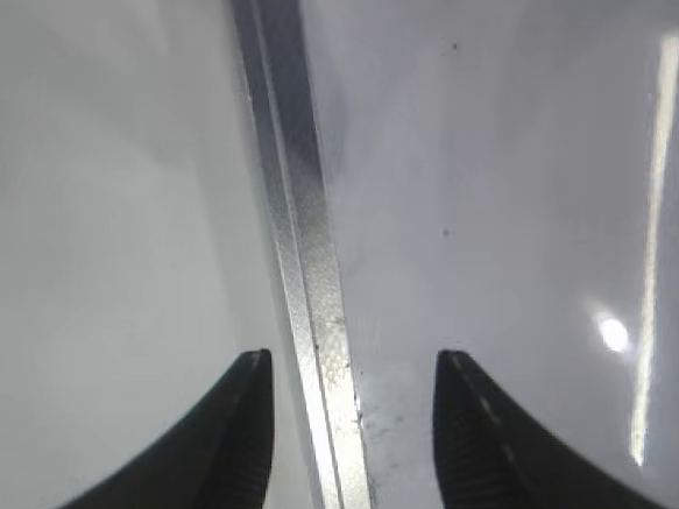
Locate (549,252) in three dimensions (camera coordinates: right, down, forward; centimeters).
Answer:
(7.2, -0.1, 19.7)

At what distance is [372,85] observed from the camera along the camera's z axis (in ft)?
0.52

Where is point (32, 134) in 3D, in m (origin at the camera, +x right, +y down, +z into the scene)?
(-0.076, -0.030, 0.143)

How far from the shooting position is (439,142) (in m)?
0.17

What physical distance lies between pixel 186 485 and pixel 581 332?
0.18m

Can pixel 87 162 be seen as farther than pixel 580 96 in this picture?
No

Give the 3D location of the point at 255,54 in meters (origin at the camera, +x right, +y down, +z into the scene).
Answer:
(-0.022, -0.052, 0.148)

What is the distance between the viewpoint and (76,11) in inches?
5.31

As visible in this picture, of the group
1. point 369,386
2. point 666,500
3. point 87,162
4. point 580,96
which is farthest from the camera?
point 666,500

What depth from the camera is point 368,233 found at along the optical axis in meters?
0.18

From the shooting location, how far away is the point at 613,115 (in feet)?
0.60

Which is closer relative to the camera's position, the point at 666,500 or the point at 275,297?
the point at 275,297

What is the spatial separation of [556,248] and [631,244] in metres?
0.03

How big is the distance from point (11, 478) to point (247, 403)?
0.422 feet

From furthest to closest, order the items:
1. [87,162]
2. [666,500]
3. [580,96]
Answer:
[666,500], [580,96], [87,162]

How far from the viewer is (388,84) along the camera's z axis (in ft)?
0.52

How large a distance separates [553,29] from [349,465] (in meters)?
0.16

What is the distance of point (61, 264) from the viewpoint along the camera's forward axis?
158 mm

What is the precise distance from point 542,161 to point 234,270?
0.10 meters

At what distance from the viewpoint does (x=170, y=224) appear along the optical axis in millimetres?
161

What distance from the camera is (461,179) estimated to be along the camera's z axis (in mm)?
177

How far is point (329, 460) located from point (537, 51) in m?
0.15

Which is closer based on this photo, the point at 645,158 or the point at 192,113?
the point at 192,113
